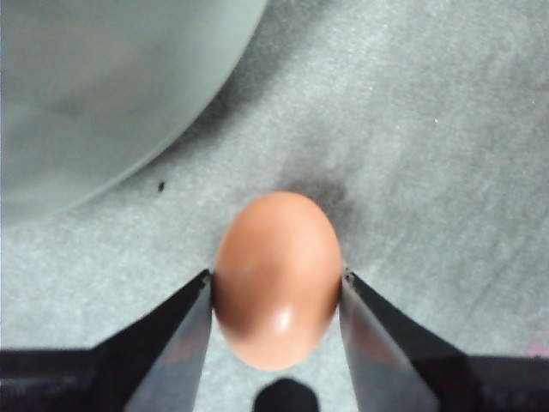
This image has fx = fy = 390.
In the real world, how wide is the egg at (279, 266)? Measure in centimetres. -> 4.0 centimetres
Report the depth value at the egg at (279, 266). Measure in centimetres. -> 11.4 centimetres
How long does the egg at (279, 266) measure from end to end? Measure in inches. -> 2.3 inches
